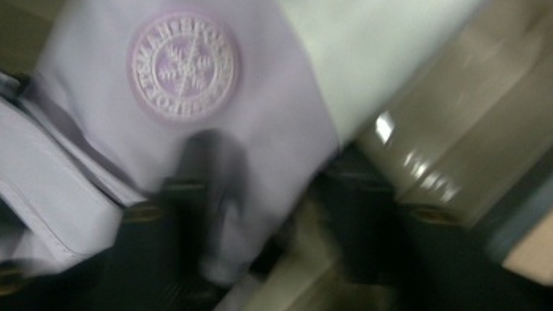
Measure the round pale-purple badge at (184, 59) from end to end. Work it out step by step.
True size ≈ 2.6 cm
Opposite edges: (184, 13), (184, 121)
Size in pixels = 121 - 13 = 108 px
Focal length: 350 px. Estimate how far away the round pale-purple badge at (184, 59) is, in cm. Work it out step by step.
Distance = focal length * true size / size in pixels = 350 * 2.6 / 108 = 8.4 cm
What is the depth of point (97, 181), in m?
0.080
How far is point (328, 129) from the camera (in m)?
0.085
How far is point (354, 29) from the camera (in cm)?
8.4
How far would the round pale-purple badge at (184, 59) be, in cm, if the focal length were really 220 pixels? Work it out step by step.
Distance = focal length * true size / size in pixels = 220 * 2.6 / 108 = 5.3 cm
